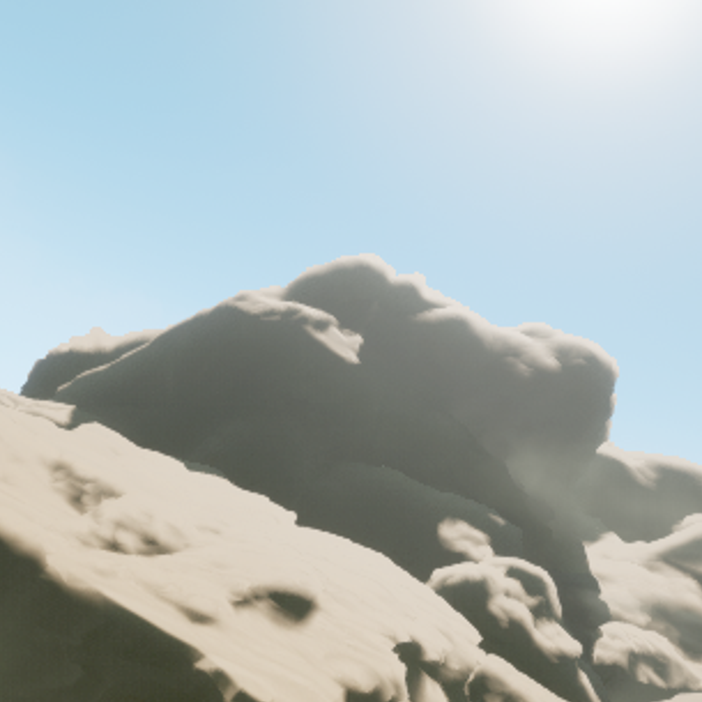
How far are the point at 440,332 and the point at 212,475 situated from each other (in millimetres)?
35645

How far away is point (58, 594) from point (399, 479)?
125 feet

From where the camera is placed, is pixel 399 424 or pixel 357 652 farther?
pixel 399 424

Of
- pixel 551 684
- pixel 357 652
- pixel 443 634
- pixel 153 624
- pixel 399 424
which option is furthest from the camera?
pixel 399 424

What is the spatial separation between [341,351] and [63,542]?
137 ft

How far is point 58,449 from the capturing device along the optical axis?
27754 mm

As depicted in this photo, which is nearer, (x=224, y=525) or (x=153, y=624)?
(x=153, y=624)

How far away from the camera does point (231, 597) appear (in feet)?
72.4

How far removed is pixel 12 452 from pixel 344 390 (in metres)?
38.0

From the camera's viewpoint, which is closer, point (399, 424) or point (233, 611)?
point (233, 611)

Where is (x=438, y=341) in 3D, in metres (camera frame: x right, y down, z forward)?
(7.93, -0.44, 73.02)

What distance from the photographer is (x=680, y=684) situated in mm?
63272

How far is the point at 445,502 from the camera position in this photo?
5299 cm

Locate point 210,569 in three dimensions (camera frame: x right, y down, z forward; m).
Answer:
(-4.71, 7.29, 23.32)

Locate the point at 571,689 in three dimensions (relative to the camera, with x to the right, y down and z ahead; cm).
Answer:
(1134, 1796, 3888)

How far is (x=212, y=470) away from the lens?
152ft

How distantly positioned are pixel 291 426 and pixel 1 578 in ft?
115

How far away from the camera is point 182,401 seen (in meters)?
59.6

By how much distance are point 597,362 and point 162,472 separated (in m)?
52.9

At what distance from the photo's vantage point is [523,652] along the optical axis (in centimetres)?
3887

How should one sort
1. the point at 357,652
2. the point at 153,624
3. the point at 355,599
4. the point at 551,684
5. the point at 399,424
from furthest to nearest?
the point at 399,424 → the point at 551,684 → the point at 355,599 → the point at 357,652 → the point at 153,624

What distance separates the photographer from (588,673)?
41264mm

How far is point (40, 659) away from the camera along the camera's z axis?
1890 cm
